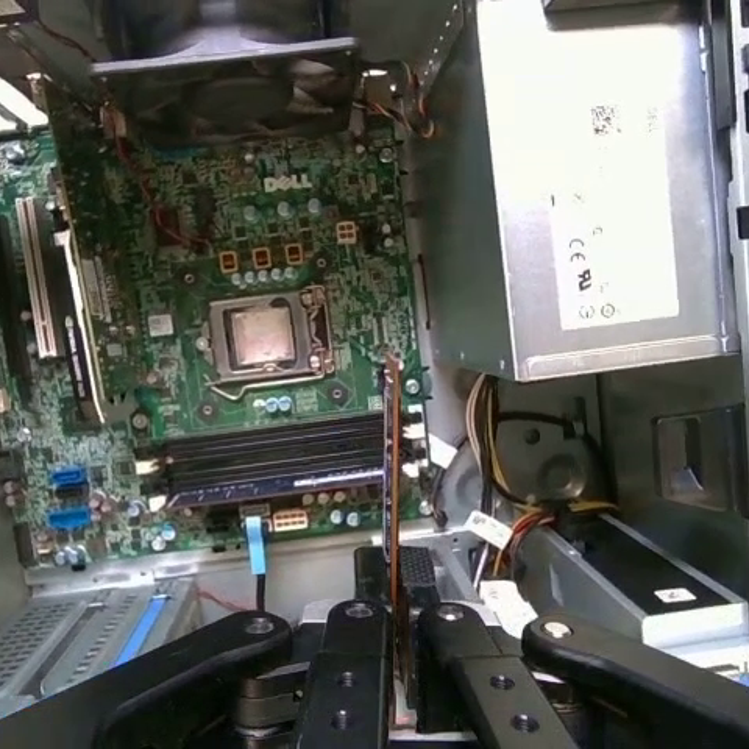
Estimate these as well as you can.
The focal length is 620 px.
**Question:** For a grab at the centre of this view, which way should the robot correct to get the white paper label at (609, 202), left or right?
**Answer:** Right

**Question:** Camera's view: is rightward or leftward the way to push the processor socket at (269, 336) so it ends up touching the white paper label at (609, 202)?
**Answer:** Rightward

